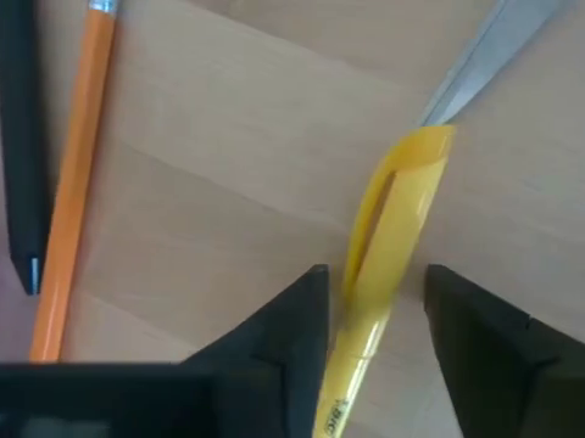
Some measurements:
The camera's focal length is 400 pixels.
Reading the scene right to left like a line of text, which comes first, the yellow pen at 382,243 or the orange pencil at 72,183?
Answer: The yellow pen.
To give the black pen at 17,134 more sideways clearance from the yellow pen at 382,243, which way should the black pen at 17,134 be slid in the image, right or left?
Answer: Left.
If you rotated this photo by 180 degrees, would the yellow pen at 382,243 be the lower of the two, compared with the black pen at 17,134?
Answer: No.
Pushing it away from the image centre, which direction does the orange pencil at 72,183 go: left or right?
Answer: Left.
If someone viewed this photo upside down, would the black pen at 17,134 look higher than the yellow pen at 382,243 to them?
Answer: No.
